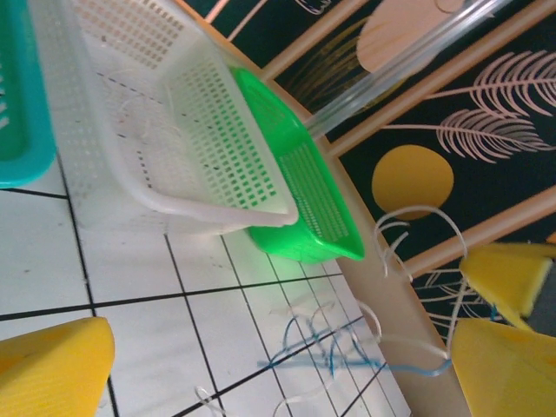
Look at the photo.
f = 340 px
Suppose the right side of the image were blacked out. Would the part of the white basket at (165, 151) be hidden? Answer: no
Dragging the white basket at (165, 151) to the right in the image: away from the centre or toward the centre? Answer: toward the centre
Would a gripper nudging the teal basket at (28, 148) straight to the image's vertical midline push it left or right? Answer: right
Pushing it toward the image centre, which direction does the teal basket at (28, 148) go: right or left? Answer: right
